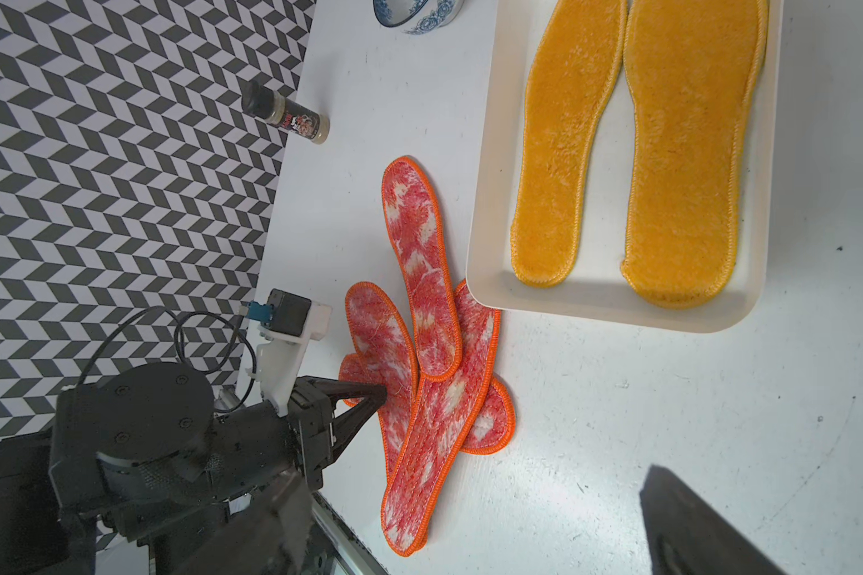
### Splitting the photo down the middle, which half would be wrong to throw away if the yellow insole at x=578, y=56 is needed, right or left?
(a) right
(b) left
a

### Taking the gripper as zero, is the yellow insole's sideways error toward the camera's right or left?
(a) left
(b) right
b

